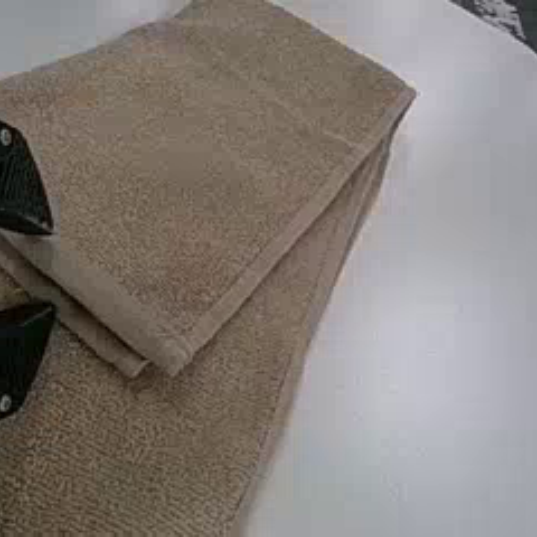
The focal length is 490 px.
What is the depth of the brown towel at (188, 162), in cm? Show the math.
Actual size ≈ 16.5 cm
Endpoints: (75, 58), (284, 250)
Size in the image = sqrt((284 - 75)^2 + (250 - 58)^2) = 284 px
Distance from the camera = focal length * actual size / size in the image = 490 * 16.5 / 284 = 28.5 cm
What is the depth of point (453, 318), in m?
0.29
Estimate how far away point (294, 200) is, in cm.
27.6
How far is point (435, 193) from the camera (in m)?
0.36
